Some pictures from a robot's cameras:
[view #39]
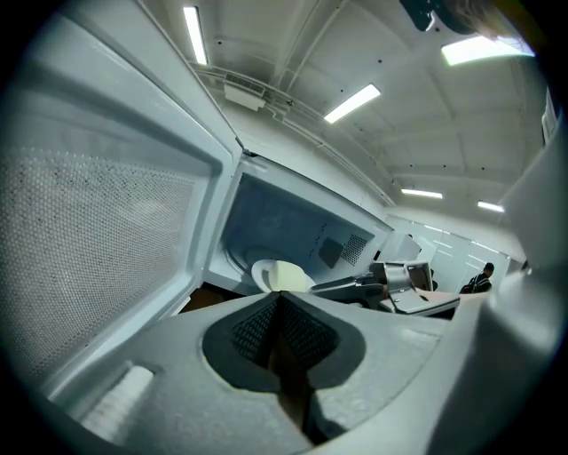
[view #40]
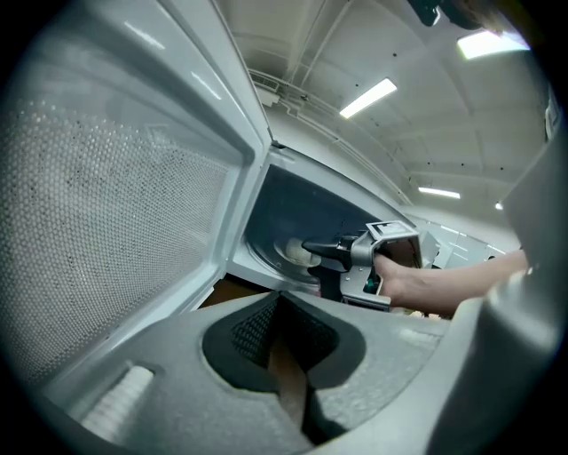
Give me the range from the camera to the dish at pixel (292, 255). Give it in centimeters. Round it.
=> 30 cm.
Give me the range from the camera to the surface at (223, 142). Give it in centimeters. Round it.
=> 10 cm.
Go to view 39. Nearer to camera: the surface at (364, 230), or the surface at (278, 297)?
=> The surface at (278, 297).
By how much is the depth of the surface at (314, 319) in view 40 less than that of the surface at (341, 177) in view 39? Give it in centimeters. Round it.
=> 360 cm.
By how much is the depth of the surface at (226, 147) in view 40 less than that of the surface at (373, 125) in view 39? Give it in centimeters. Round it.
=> 233 cm.
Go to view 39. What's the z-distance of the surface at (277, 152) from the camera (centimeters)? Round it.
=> 316 cm.
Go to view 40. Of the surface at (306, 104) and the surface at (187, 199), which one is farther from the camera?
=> The surface at (306, 104).
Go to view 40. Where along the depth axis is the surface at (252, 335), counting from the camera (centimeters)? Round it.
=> 7 cm.
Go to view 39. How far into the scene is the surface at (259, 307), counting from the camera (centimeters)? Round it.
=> 8 cm.
